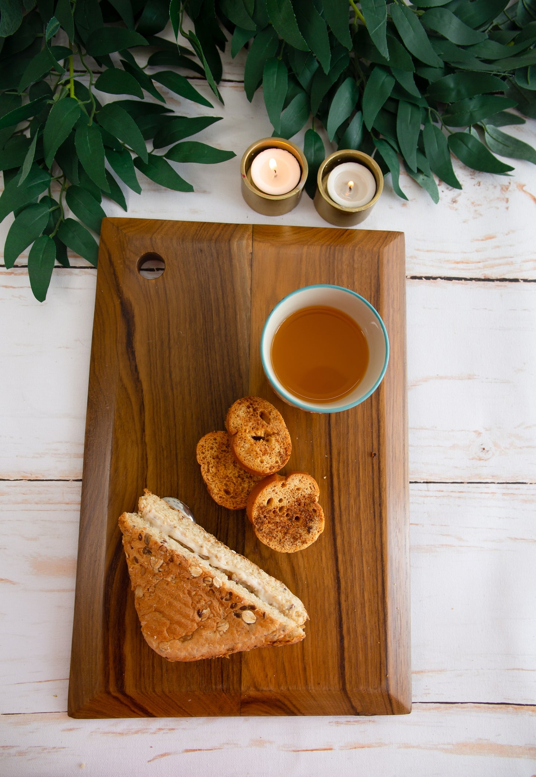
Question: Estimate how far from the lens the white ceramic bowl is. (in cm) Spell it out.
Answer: forty-five centimetres

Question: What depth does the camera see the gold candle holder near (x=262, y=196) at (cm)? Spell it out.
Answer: forty-nine centimetres

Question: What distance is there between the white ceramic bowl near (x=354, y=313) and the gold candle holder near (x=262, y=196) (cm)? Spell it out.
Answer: thirteen centimetres

